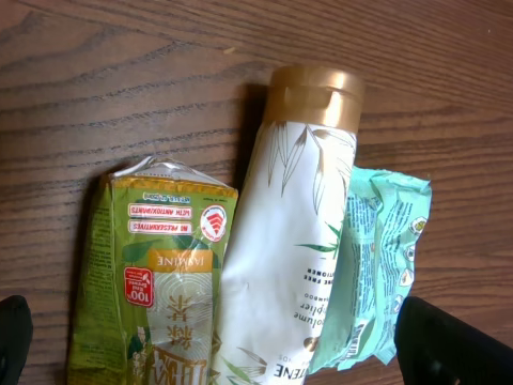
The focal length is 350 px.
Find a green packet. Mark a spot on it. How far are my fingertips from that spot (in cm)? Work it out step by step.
Where the fingertips would meet: at (204, 316), depth ≈ 9.5 cm
Green packet: at (165, 208), depth ≈ 13.3 cm
Forward = object depth - fingertip depth = 13.3 - 9.5 = 3.8 cm
Right of the fingertips ≈ -1.6 cm
Down from the fingertips ≈ -2.8 cm
Straight-line distance = sqrt(forward^2 + right^2 + down^2) = sqrt(3.8^2 + (-1.6)^2 + (-2.8)^2) = 5.0 cm
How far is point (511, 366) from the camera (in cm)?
6.1
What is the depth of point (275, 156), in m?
0.165
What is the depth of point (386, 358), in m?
0.229
